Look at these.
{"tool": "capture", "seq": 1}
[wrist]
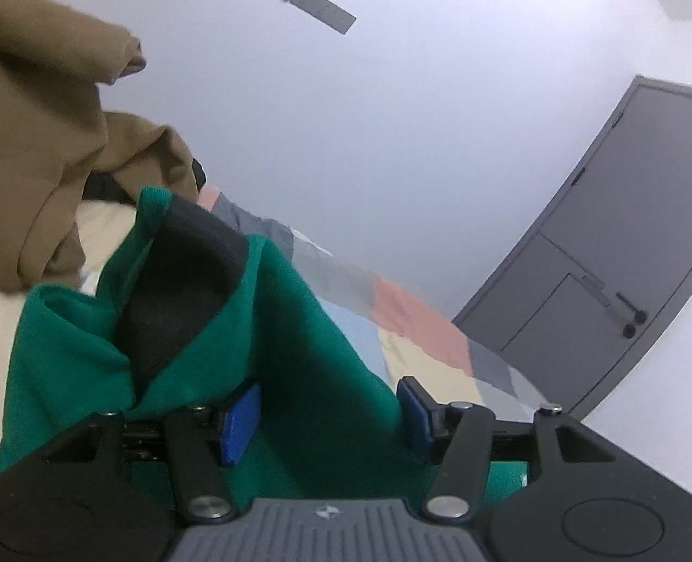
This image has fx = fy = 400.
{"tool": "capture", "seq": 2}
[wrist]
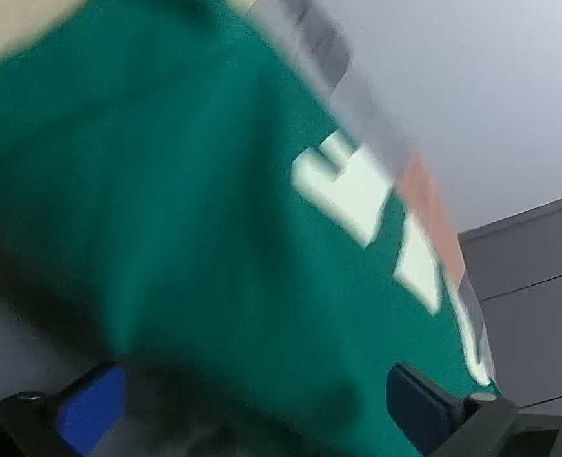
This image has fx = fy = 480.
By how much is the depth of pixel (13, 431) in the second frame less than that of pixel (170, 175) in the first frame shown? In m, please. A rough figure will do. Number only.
0.5
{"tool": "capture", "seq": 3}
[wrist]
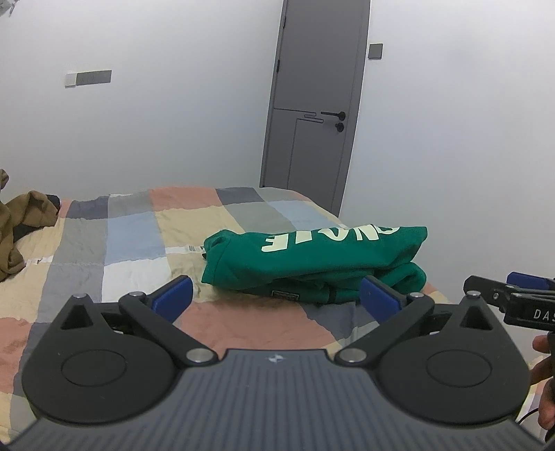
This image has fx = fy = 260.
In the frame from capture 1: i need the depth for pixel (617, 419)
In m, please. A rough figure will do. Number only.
1.1
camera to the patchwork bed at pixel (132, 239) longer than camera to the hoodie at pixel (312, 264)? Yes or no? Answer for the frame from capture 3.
Yes
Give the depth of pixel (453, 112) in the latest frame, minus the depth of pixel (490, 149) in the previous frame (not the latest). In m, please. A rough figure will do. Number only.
-0.9
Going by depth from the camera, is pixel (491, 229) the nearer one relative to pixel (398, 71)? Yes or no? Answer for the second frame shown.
No
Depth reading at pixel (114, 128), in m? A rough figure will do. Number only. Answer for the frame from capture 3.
1.5
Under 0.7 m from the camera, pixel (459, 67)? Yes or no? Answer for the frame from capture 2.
No
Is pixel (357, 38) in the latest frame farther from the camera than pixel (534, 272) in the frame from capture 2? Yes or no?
No
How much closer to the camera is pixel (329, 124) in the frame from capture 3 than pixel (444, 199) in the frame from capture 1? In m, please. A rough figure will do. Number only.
0.3
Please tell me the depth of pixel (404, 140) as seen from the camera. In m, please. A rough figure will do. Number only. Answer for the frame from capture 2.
0.8
